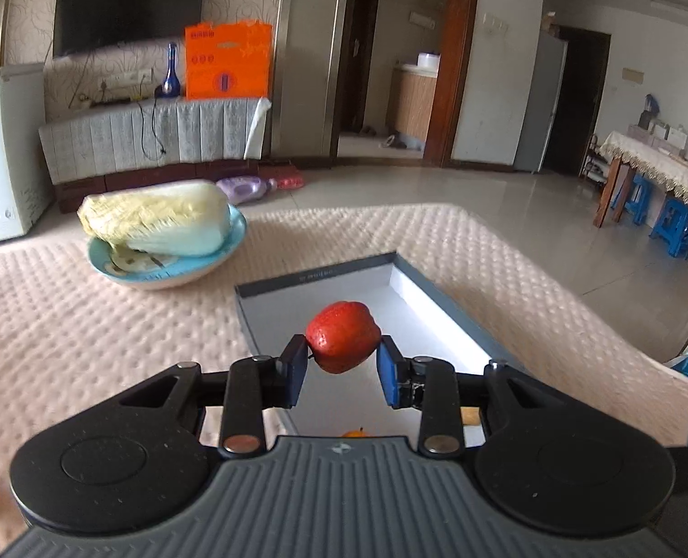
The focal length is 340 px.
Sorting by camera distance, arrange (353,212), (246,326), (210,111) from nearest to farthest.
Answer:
(246,326)
(353,212)
(210,111)

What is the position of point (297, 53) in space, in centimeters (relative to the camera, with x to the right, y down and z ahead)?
(-26.9, -131.7, 164.6)

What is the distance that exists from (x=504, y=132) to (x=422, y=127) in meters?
0.75

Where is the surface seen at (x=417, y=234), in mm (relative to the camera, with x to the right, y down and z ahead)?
(109, -66, 489)

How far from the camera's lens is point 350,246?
43.9cm

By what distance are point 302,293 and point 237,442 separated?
257 millimetres

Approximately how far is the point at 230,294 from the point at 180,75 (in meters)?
1.74

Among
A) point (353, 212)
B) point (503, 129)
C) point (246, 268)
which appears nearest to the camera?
point (246, 268)

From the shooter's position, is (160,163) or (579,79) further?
(579,79)

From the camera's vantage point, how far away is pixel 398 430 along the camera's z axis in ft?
0.75

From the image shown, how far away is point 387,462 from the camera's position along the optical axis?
5.7cm

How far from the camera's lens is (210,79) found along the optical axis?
128.4 centimetres

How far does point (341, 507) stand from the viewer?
0.05 m

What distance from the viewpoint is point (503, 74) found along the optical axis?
2.16 meters

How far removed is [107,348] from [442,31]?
12.957 feet

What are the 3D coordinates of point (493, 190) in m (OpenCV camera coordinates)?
(1.149, -0.673, 2.359)

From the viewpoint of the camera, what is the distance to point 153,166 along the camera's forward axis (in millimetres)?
1403

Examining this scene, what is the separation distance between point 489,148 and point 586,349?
108.26 inches

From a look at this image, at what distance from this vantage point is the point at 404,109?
2969 millimetres

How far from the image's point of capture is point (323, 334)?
0.14m

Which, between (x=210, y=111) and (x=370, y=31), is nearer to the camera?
(x=210, y=111)

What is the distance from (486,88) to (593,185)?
6.923ft

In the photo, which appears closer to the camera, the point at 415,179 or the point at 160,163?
the point at 160,163
